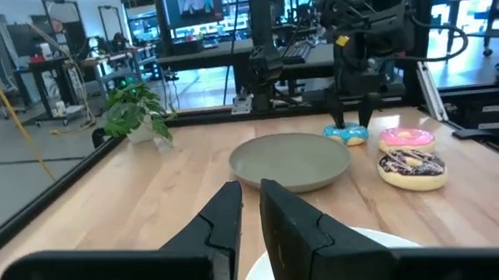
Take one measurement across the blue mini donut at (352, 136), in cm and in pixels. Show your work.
Actual size ~ 7.9 cm
Edge pixels: (323, 134), (367, 134)
Size in pixels = 367 - 323 = 44 px
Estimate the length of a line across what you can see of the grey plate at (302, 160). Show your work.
Actual size ~ 19.1 cm
Edge pixels: (230, 162), (350, 162)
Size in pixels = 350 - 230 = 120 px
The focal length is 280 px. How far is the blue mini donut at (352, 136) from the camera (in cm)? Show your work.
Depth = focal length * actual size / size in pixels = 280 * 7.9 / 44 = 50.3 cm
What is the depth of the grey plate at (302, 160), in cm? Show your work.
Depth = focal length * actual size / size in pixels = 280 * 19.1 / 120 = 44.6 cm
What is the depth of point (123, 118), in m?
0.634
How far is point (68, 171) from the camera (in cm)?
55.2
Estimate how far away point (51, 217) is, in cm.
43.5
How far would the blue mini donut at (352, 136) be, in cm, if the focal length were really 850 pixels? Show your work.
Depth = focal length * actual size / size in pixels = 850 * 7.9 / 44 = 152.6 cm
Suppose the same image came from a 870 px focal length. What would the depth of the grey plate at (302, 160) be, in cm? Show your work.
Depth = focal length * actual size / size in pixels = 870 * 19.1 / 120 = 138.5 cm
